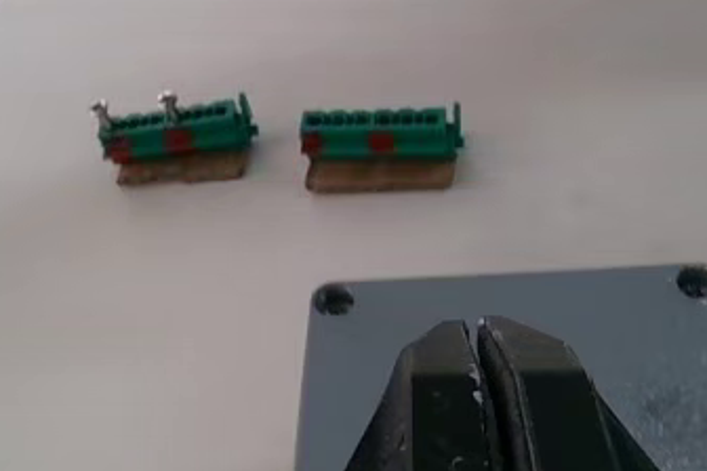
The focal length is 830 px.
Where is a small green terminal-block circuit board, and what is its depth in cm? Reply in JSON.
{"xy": [362, 150], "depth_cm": 22.6}
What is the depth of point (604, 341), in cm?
14.0
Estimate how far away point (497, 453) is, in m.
0.07
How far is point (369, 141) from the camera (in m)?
0.23
